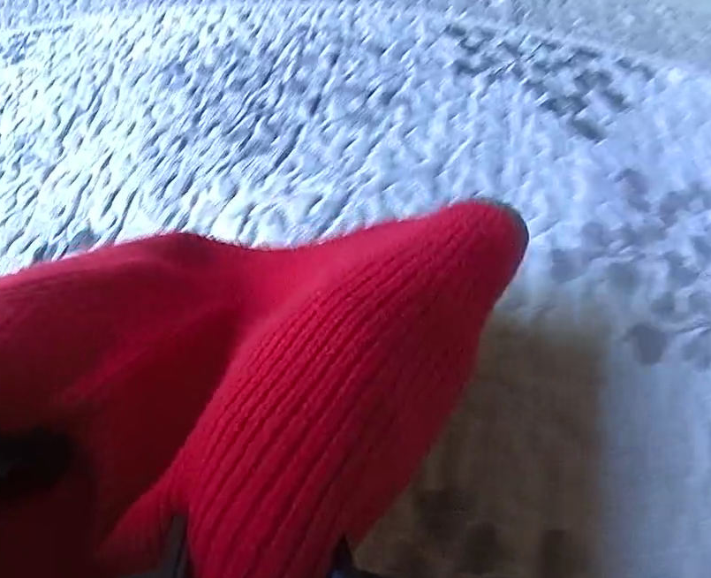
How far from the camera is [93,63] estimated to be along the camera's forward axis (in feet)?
1.52

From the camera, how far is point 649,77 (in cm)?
39.0

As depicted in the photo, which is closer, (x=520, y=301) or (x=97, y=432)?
(x=97, y=432)

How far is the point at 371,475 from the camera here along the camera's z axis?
113 mm

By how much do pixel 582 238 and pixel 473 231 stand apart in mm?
124

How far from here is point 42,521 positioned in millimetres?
118

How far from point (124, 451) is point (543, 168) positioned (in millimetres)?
299

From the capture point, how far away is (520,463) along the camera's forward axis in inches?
8.61

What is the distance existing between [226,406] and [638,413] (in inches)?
7.81

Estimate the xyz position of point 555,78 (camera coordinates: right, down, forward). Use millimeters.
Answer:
(165, -174, 395)

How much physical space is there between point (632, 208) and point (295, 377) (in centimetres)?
27.4

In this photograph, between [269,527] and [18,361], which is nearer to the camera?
[269,527]

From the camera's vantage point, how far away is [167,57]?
452 mm

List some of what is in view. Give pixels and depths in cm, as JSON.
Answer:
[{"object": "bedspread", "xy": [698, 178], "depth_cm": 31.9}]

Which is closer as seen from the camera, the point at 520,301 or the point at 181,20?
the point at 520,301

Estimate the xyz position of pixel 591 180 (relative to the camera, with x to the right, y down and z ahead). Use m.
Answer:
(0.152, -0.075, 0.323)

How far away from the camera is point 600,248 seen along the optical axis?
289 mm

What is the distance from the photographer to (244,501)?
0.10 m
